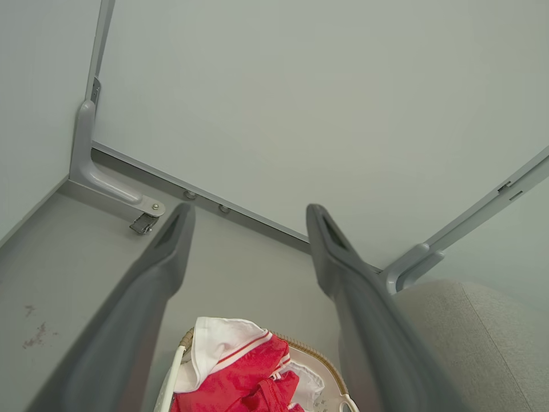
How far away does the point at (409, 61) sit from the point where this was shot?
55.7 cm.
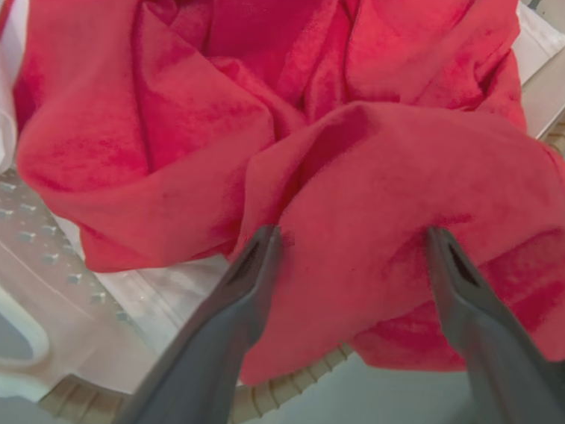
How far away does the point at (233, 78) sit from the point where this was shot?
15.2 cm.
